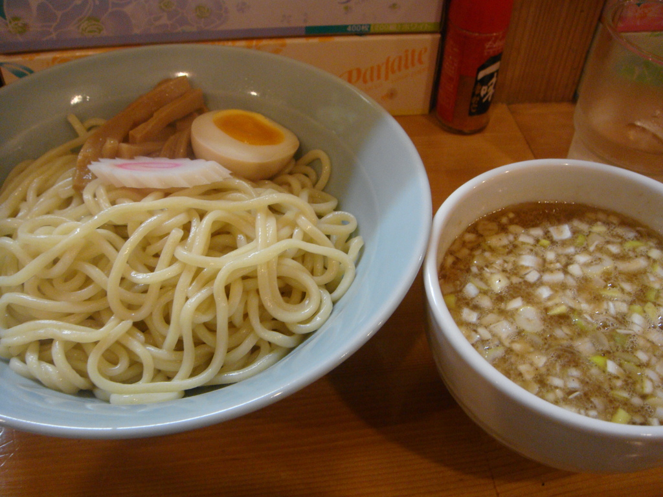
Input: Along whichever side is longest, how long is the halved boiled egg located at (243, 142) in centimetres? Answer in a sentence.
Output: The overall length of the halved boiled egg located at (243, 142) works out to 5.2 cm.
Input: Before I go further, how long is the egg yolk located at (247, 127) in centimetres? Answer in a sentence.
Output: The estimated length of the egg yolk located at (247, 127) is 3.6 cm.
